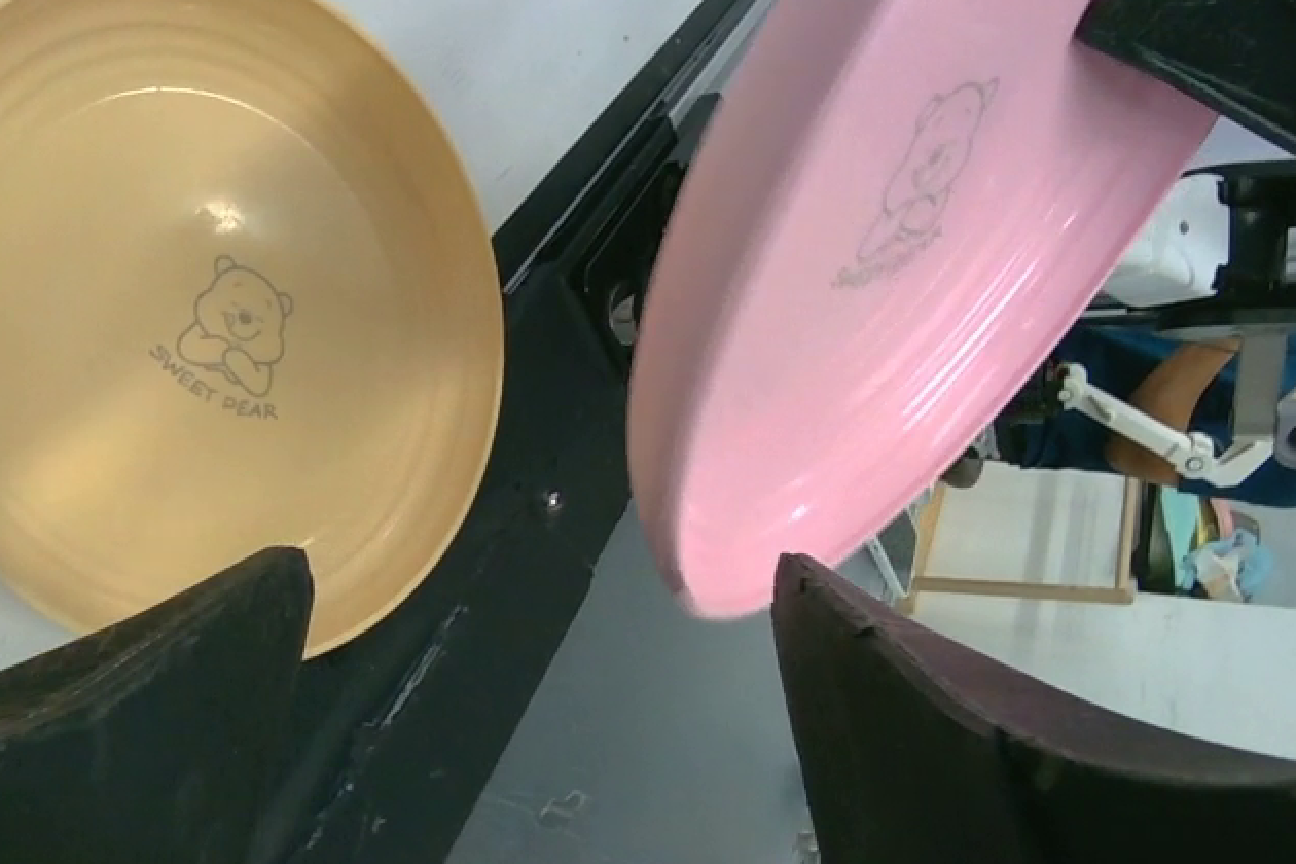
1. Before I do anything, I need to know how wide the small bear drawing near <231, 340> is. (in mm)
29
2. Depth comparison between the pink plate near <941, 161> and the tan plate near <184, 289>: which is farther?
tan plate
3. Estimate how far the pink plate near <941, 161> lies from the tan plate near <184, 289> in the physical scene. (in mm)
204
